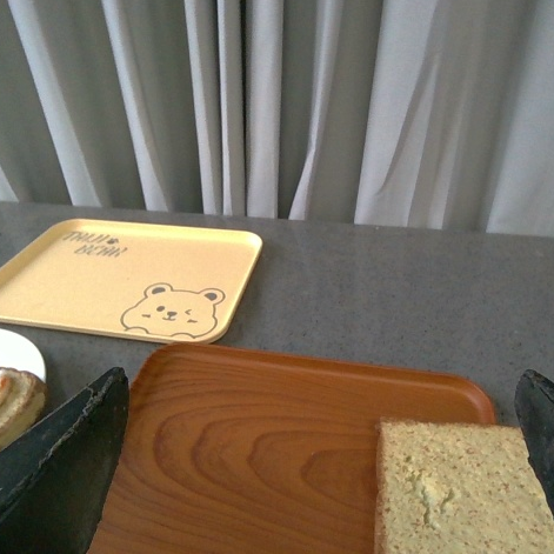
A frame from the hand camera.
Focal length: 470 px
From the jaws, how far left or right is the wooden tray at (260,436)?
Left: 1.1 in
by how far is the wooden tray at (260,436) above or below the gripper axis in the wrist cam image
Down: 9.0 in
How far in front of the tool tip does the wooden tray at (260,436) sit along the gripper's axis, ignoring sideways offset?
7.3 in
